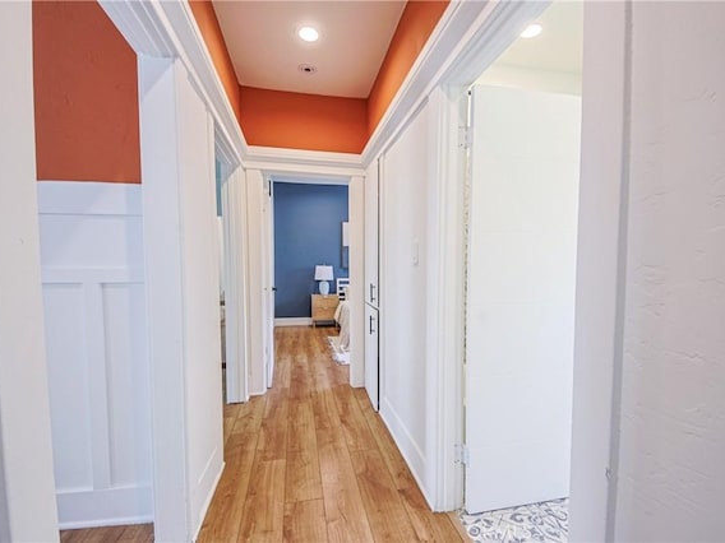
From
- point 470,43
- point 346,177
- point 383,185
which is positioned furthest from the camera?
point 346,177

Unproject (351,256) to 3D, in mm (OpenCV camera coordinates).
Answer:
(-104, -138, 3147)

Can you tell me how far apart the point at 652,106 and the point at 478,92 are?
3.50 ft

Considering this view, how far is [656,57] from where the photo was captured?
22.9 inches

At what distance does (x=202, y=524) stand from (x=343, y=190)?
5.49m

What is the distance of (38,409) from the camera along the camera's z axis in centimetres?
48

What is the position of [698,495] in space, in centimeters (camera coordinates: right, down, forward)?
(53, 36, 54)

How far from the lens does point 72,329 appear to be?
1.50 metres

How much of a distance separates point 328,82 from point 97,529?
318 centimetres

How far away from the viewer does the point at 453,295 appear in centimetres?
160

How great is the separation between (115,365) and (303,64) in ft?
7.66

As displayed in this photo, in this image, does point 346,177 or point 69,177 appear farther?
point 346,177

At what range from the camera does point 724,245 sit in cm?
50

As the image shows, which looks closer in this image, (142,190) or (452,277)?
(142,190)

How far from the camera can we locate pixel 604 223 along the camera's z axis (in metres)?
0.68

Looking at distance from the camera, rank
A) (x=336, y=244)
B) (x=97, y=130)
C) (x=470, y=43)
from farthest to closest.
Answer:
(x=336, y=244) → (x=97, y=130) → (x=470, y=43)

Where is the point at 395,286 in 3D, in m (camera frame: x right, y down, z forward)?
(0.22, 0.10, 2.32)

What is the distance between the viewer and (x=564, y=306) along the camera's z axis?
1651 millimetres

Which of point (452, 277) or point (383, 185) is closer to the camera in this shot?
point (452, 277)

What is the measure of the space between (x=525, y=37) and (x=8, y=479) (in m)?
2.27

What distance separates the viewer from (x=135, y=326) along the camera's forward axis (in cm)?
154

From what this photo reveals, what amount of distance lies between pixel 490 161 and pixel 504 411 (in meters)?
1.19

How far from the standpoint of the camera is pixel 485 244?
5.17 ft
